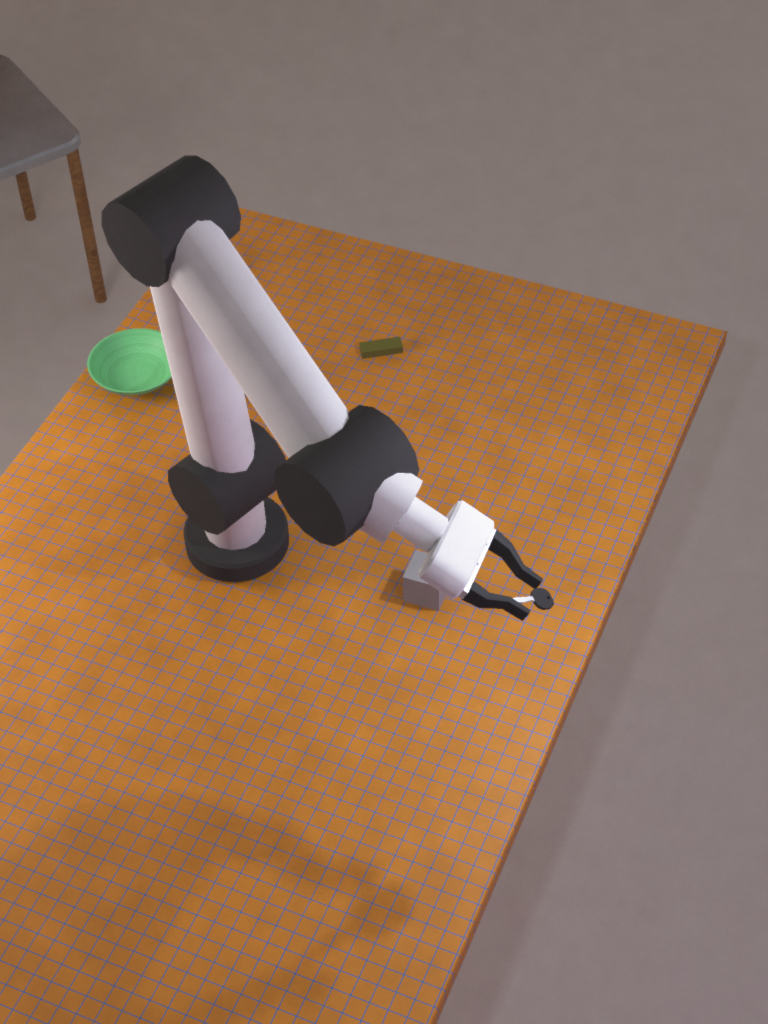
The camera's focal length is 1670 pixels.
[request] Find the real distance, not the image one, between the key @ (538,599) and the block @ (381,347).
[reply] about 77cm
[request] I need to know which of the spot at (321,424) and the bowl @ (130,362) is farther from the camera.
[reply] the bowl @ (130,362)
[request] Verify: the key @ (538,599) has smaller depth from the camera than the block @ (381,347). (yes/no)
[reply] yes
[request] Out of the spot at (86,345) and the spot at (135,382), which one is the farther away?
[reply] the spot at (86,345)
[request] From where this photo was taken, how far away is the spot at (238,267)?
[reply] about 181cm
